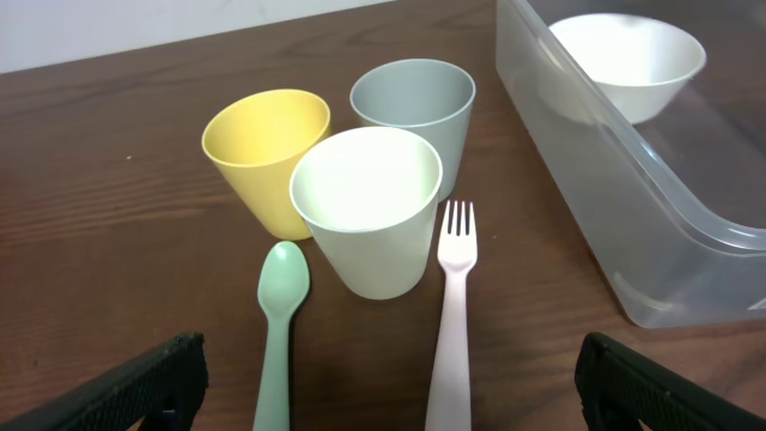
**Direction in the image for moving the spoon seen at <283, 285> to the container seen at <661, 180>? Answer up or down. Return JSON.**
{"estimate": "up"}

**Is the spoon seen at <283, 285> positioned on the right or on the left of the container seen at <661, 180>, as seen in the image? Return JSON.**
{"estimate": "left"}

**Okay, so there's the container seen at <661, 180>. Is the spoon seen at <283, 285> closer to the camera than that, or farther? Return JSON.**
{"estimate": "farther"}

